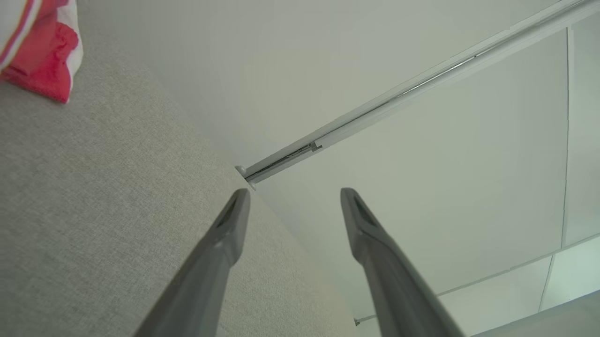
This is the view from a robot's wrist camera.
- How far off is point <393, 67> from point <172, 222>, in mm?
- Roughly 662 millimeters
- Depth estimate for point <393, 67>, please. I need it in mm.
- Roughly 630 millimeters
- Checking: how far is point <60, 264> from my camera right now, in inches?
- Roughly 5 inches
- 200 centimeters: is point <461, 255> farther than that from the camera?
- No
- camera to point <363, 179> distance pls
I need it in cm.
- Roughly 80 centimeters
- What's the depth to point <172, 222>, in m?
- Roughly 0.22 meters
